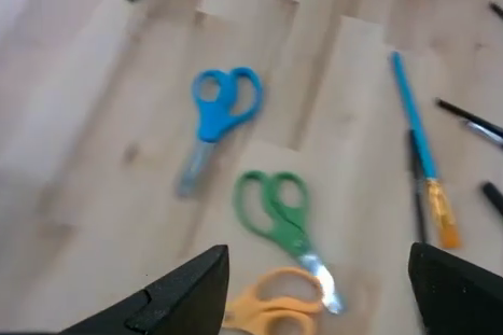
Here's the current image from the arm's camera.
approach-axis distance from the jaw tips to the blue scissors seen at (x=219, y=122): 188 millimetres.
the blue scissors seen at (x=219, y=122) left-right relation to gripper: Left.
